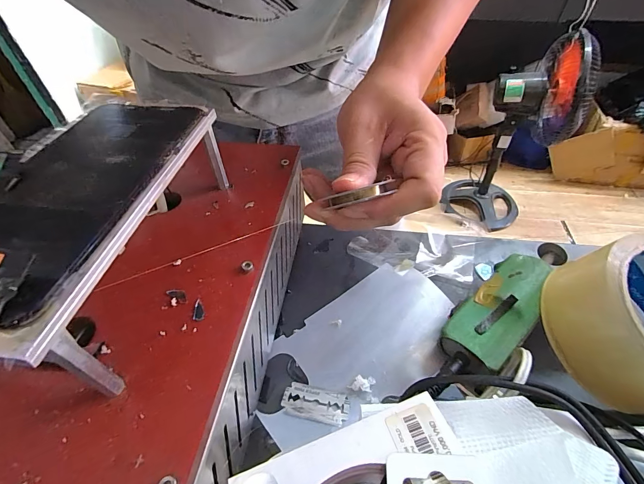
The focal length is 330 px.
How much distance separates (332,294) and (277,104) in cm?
26.0

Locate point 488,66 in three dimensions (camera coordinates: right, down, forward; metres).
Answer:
(0.671, -0.704, 1.315)

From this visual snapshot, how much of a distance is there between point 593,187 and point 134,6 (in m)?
1.83

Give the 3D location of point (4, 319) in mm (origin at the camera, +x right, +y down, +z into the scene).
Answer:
(-99, 24, 104)

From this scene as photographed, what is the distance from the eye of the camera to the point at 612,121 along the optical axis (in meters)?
1.30

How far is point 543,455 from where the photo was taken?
14.5 centimetres

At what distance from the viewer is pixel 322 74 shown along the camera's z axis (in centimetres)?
40.6

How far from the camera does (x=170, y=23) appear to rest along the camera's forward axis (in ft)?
0.79

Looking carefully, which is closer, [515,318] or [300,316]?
[515,318]

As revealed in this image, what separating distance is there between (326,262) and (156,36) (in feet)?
0.73

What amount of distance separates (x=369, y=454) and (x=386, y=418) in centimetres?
1.8

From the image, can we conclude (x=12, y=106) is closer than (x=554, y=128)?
No

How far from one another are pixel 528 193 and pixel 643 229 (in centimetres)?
43.0

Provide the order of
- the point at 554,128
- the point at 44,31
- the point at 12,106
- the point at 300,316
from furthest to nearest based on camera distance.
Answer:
the point at 12,106, the point at 44,31, the point at 554,128, the point at 300,316

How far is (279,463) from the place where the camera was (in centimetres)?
15.5

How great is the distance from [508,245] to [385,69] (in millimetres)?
184

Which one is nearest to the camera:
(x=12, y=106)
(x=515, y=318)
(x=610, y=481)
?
(x=610, y=481)

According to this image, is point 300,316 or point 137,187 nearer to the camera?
point 137,187

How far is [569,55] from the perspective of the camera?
1042 millimetres

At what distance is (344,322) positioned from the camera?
0.25m

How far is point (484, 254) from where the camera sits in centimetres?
29.1

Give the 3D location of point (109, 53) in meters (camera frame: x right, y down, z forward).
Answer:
(-0.940, -0.834, 1.477)

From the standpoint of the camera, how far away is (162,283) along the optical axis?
7.18 inches
